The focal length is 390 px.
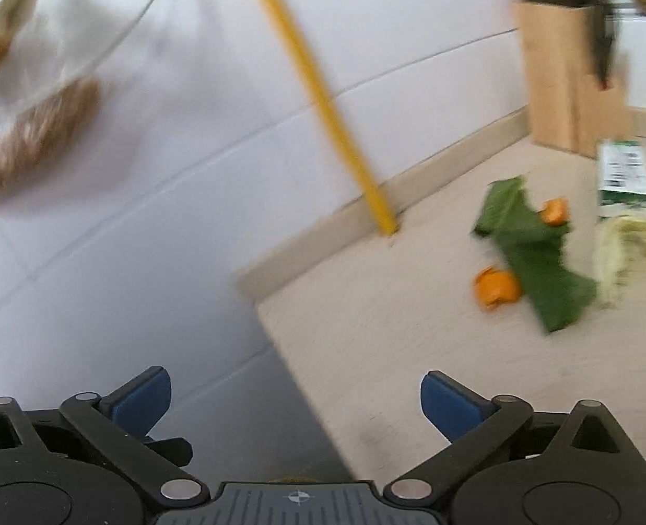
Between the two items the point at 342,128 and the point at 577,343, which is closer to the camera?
the point at 577,343

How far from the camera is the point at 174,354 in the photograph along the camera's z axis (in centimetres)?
45.6

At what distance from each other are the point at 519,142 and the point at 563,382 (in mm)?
463

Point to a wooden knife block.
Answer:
[566, 82]

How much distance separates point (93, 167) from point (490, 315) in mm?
410

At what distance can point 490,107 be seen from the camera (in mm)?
534

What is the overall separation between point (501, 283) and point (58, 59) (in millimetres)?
469

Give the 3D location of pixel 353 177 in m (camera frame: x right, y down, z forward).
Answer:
(0.039, -0.106, 0.479)

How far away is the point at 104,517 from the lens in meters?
0.04

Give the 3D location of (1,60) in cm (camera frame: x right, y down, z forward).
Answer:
(-33.3, -22.4, 26.5)

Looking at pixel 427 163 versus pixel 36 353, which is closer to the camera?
pixel 36 353

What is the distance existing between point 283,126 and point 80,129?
0.23 m

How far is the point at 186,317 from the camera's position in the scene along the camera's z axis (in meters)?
0.45

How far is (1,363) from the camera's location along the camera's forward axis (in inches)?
14.37

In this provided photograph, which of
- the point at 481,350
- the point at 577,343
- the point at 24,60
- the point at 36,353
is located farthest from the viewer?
the point at 36,353

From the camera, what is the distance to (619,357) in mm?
192

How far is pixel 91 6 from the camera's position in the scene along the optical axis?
301 millimetres

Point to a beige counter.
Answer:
(404, 349)

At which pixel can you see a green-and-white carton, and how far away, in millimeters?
(626, 176), 276 millimeters

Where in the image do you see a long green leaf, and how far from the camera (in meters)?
[535,260], 0.276 meters

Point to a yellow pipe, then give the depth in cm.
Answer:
(326, 103), 42.5 cm

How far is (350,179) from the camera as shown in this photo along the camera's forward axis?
48.0 cm
